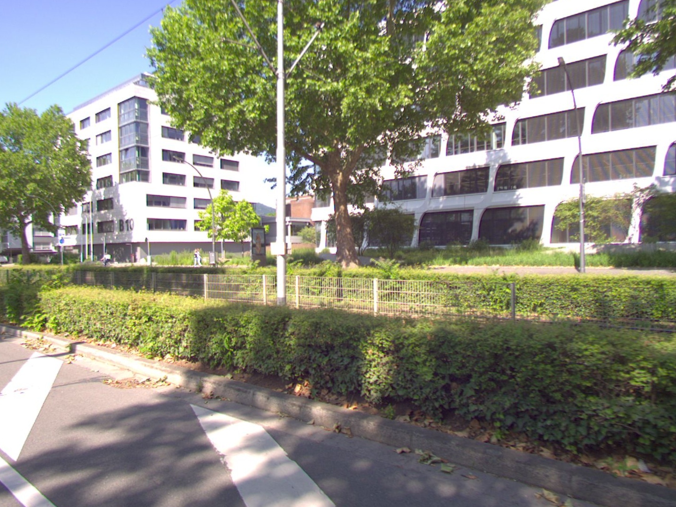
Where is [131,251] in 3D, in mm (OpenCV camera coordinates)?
(-28825, -212, 63705)

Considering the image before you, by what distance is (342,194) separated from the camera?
27661mm

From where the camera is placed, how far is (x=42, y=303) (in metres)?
9.06

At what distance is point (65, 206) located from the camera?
56585mm

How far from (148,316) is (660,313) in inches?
352

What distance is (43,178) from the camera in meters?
52.7

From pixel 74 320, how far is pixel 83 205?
6327 cm

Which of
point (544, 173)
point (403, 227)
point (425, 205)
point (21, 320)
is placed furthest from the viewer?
point (425, 205)

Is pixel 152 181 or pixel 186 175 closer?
pixel 152 181

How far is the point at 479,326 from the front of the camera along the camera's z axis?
936 centimetres

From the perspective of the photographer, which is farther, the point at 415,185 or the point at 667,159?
the point at 415,185

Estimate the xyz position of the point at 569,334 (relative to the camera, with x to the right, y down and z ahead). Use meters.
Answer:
(3.68, 1.25, 7.70)

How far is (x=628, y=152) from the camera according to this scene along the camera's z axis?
35014 millimetres

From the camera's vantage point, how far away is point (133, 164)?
2501 inches

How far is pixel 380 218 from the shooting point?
3255 cm

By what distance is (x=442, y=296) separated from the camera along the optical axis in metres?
11.5

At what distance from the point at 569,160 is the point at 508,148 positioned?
4.82 m

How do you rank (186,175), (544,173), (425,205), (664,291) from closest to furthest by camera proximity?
(664,291) < (544,173) < (425,205) < (186,175)

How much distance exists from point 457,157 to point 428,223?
6.61m

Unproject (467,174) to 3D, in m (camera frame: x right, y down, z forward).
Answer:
(11.52, -6.83, 42.40)

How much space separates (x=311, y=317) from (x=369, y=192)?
18708 millimetres

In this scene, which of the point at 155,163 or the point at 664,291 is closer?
the point at 664,291

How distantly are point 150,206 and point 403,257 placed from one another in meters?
48.8
